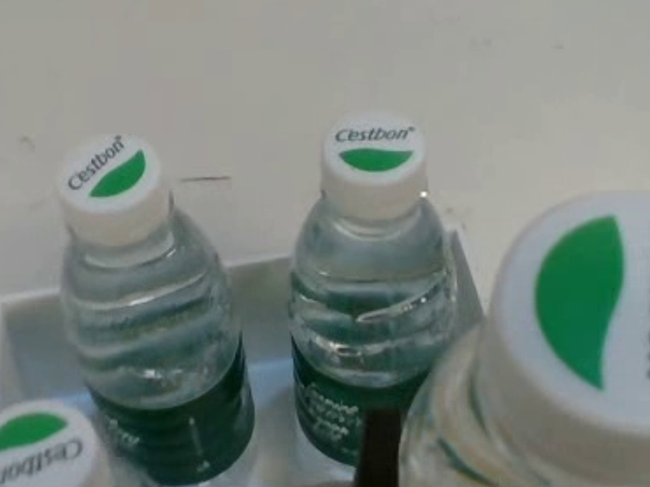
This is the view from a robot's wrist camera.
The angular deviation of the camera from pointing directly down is 39°.
